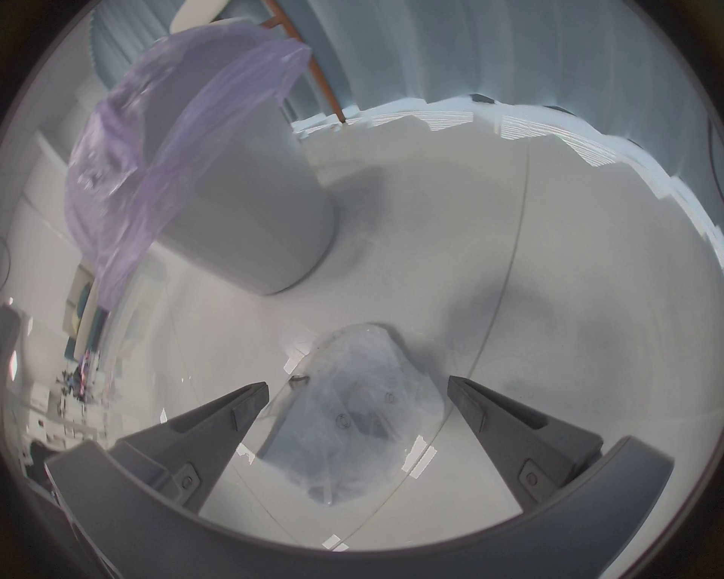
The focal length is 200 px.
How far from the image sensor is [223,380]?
214mm

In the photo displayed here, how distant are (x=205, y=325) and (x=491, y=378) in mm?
407

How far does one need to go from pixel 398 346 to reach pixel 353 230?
0.156 meters

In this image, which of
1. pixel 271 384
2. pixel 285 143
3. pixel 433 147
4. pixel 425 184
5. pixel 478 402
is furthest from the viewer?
pixel 433 147

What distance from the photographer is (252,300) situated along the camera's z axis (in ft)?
0.848

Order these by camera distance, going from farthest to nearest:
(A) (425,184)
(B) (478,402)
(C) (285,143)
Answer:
(A) (425,184) → (C) (285,143) → (B) (478,402)

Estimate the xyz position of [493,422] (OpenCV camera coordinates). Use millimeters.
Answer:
(50, 51, 56)

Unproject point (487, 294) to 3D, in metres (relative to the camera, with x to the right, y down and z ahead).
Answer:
(0.106, 0.005, 0.147)

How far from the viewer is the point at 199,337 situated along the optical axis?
0.279 m

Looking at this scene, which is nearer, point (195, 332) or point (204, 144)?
point (204, 144)

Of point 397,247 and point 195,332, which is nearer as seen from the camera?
point 397,247

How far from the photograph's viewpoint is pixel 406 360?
144 mm

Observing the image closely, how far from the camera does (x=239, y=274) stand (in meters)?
0.180

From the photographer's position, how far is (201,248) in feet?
0.444

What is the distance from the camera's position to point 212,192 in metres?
0.108

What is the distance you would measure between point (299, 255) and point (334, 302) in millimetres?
62

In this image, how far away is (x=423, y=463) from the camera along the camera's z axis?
0.109m

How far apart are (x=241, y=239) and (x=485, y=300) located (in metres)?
0.211

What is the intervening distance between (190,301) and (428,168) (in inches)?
21.11

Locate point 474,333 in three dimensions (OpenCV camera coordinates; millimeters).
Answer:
(89, 35, 138)

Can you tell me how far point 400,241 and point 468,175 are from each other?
0.138 m

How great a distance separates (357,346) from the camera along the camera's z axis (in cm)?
15.6

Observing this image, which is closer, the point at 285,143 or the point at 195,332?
the point at 285,143
